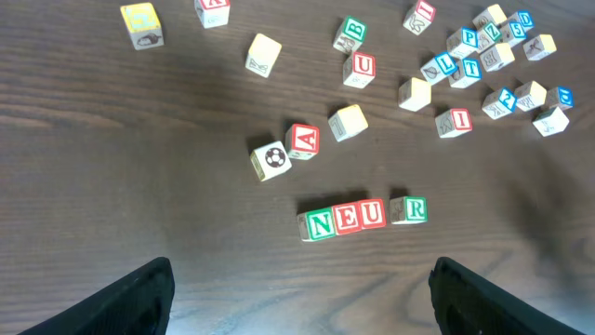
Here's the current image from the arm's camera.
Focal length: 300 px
Operator: Find out if point 110,83 is farther than 70 centimetres from the camera
Robot: no
Operator: I want to know how far point 252,299 is from the camera. Tell me briefly.
Robot: Somewhere near 29.8 centimetres.
Operator: Of point 496,244 and point 578,90, which has the smaller depth? Tell me briefly.
Robot: The closer one is point 496,244.
Operator: Taking 77 centimetres as the threshold, is point 258,78 beyond it from the camera?
Robot: no
Operator: For this image, determine the depth of point 508,241. Tell me briefly.
Robot: Close to 41.6 centimetres.
Operator: How far into the scene is point 405,146, counting from the camera? Tell me briefly.
Robot: 39.9 centimetres or so.
